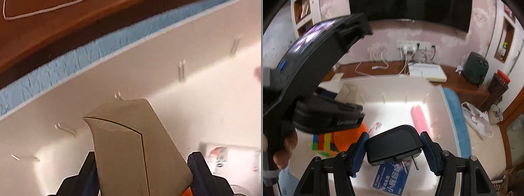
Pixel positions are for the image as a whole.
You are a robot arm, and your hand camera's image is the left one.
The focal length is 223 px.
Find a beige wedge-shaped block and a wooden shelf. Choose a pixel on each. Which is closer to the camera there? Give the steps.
Beige wedge-shaped block: at (137, 159), depth: about 9.9 cm
Wooden shelf: at (56, 14), depth: about 65.3 cm
Comparison: 9.9 < 65.3
Closer: beige wedge-shaped block
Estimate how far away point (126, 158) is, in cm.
9.9
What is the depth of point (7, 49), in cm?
65.0
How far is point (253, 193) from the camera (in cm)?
15.4
